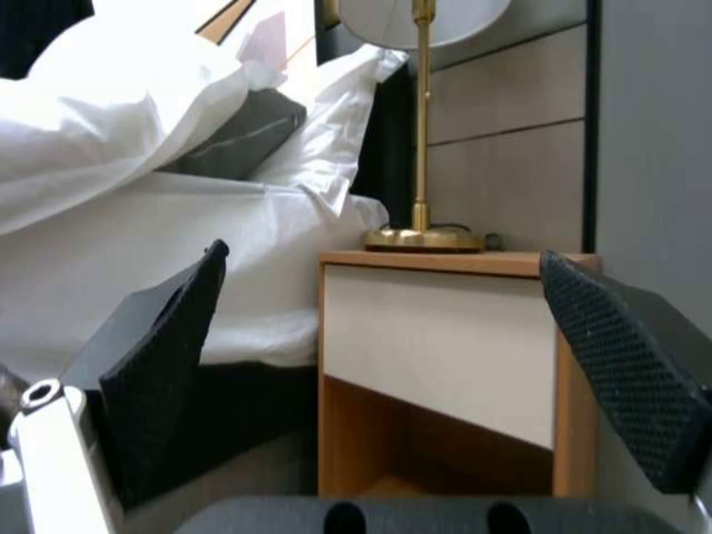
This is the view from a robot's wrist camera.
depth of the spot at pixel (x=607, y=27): 23.0 inches
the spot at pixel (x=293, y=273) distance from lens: 24.0 inches
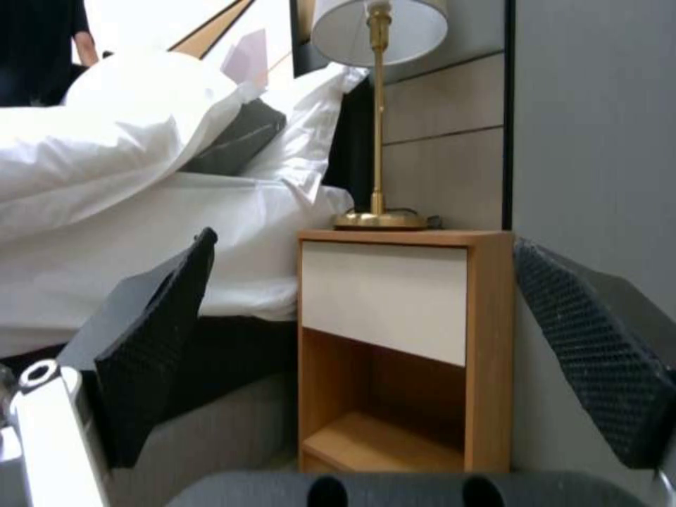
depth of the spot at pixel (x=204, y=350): 26.1 inches
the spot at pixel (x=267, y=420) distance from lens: 31.1 inches
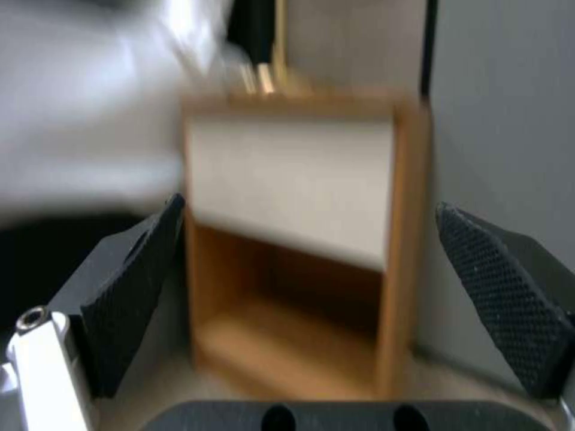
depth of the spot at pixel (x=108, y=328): 3.0 inches
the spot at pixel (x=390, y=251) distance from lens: 13.9 inches
